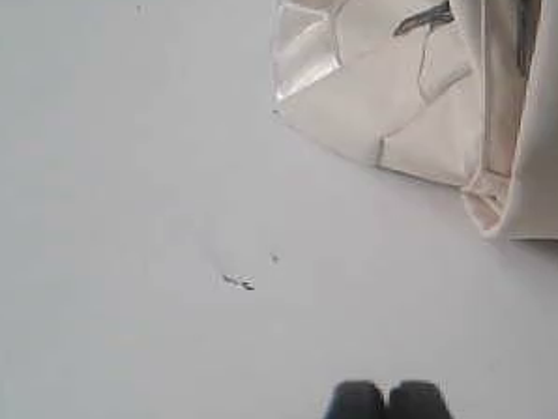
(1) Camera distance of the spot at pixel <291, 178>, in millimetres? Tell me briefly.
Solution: Around 375 mm.
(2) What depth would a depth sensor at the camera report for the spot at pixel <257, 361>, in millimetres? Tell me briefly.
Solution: The camera is 303 mm from the spot at pixel <257, 361>.
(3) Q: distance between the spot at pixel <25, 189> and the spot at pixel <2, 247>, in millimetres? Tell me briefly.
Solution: Roughly 35 mm.
